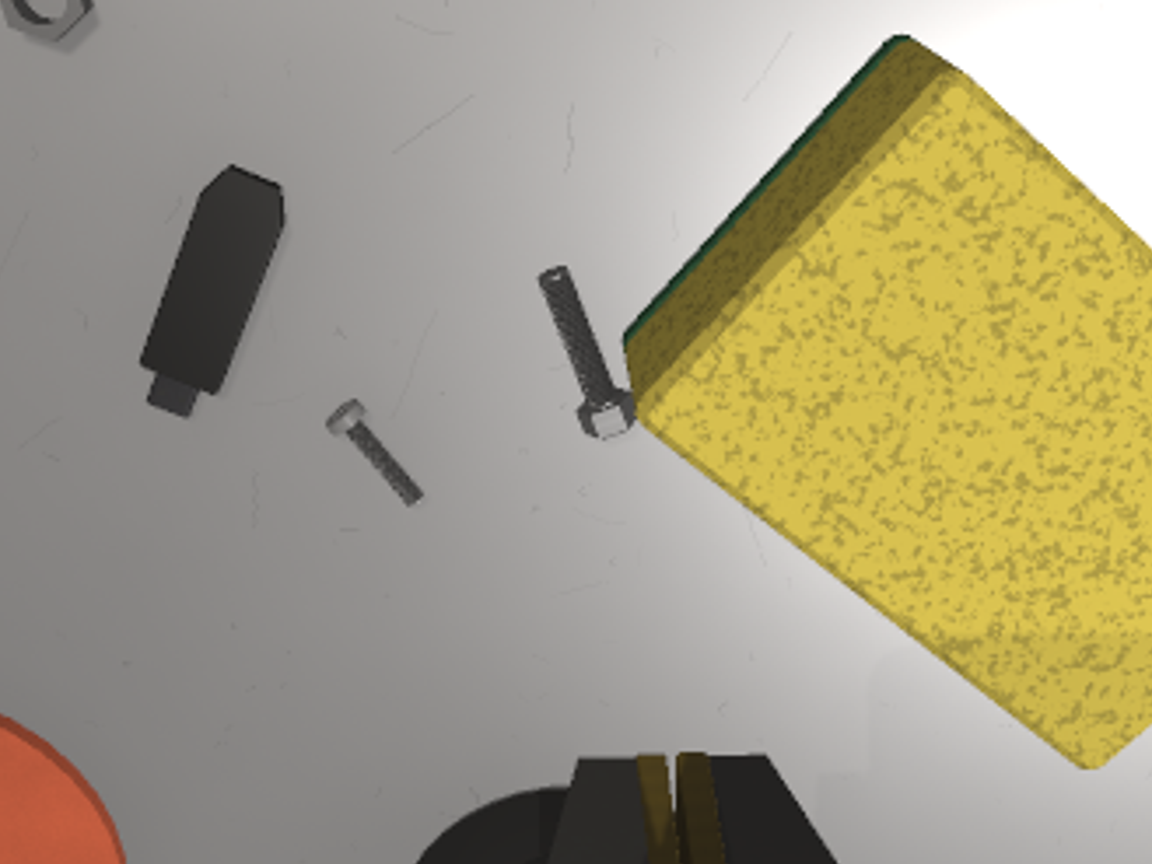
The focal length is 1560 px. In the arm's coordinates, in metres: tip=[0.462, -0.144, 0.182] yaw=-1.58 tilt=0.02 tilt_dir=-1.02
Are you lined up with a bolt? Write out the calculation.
Bolt: at (586, 362)
Where the gripper would land: (574, 185)
Gap right in the picture ≈ 0.001 m
Gap up in the picture ≈ -0.031 m
Picture right, in the arm's axes = (cos(yaw), sin(yaw)) = (cos(-1.58), sin(-1.58)) = (-0.009, -1.000)
Picture up, in the arm's axes = (-sin(yaw), cos(yaw)) = (1.000, -0.009)
Move = gap right · picture right + gap up · picture up = 0.001 · (-0.009, -1.000) + (-0.031) · (1.000, -0.009) = (-0.031, -0.001) m
Goal = tip + move = (0.462, -0.144) + (-0.031, -0.001) = (0.431, -0.145) m
Distance to move = √((-0.031)² + (-0.001)²) = 0.031 m
Lined up (within 0.02 m)? 0.031 ≥ 0.02, so no
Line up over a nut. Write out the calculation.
Nut: at (19, 5)
Where the gripper would land: (574, 185)
Gap right in the picture ≈ -0.090 m
Gap up in the picture ≈ 0.033 m
Picture right, in the arm's axes = (cos(yaw), sin(yaw)) = (cos(-1.58), sin(-1.58)) = (-0.009, -1.000)
Picture up, in the arm's axes = (-sin(yaw), cos(yaw)) = (1.000, -0.009)
Move = gap right · picture right + gap up · picture up = -0.090 · (-0.009, -1.000) + 0.033 · (1.000, -0.009) = (0.034, 0.090) m
Goal = tip + move = (0.462, -0.144) + (0.034, 0.090) = (0.496, -0.054) m
Distance to move = √(0.034² + 0.090²) = 0.096 m
Already lined up (within 0.02 m)? 0.096 ≥ 0.02, so no
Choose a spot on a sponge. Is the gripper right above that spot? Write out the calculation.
Sponge: at (999, 411)
Where the gripper would land: (574, 185)
Gap right in the picture ≈ 0.066 m
Gap up in the picture ≈ -0.030 m
Picture right, in the arm's axes = (cos(yaw), sin(yaw)) = (cos(-1.58), sin(-1.58)) = (-0.009, -1.000)
Picture up, in the arm's axes = (-sin(yaw), cos(yaw)) = (1.000, -0.009)
Move = gap right · picture right + gap up · picture up = 0.066 · (-0.009, -1.000) + (-0.030) · (1.000, -0.009) = (-0.031, -0.066) m
Goal = tip + move = (0.462, -0.144) + (-0.031, -0.066) = (0.431, -0.210) m
Distance to move = √((-0.031)² + (-0.066)²) = 0.073 m
Lined up (within 0.02 m)? 0.073 ≥ 0.02, so no
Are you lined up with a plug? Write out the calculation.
Plug: at (211, 288)
Where the gripper would land: (574, 185)
Gap right in the picture ≈ -0.064 m
Gap up in the picture ≈ -0.016 m
Picture right, in the arm's axes = (cos(yaw), sin(yaw)) = (cos(-1.58), sin(-1.58)) = (-0.009, -1.000)
Picture up, in the arm's axes = (-sin(yaw), cos(yaw)) = (1.000, -0.009)
Move = gap right · picture right + gap up · picture up = -0.064 · (-0.009, -1.000) + (-0.016) · (1.000, -0.009) = (-0.015, 0.064) m
Goal = tip + move = (0.462, -0.144) + (-0.015, 0.064) = (0.447, -0.080) m
Distance to move = √((-0.015)² + 0.064²) = 0.066 m
Lined up (within 0.02 m)? 0.066 ≥ 0.02, so no
